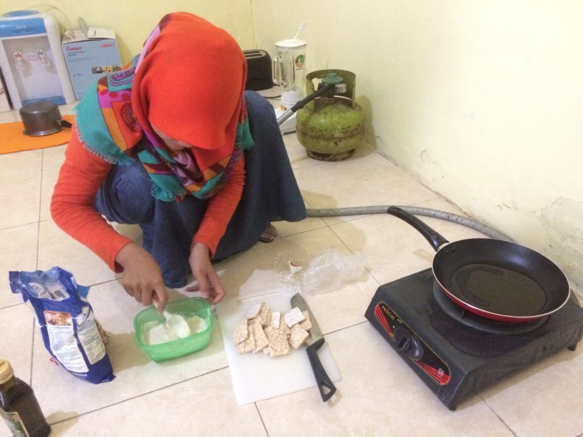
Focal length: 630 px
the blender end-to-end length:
0.34 m
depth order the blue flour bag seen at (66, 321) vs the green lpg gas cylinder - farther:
the green lpg gas cylinder
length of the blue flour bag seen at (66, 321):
0.26 m
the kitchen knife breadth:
0.04 m
